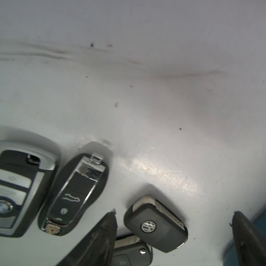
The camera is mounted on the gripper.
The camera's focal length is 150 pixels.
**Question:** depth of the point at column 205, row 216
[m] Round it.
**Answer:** 0.14 metres

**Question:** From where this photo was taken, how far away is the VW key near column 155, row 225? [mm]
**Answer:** 131 millimetres

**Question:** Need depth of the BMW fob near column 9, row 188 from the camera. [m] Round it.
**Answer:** 0.12 metres

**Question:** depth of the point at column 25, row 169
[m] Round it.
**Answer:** 0.12 metres

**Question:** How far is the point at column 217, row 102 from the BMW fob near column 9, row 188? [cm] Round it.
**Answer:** 16 centimetres

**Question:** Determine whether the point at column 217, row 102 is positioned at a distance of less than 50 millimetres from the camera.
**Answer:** no

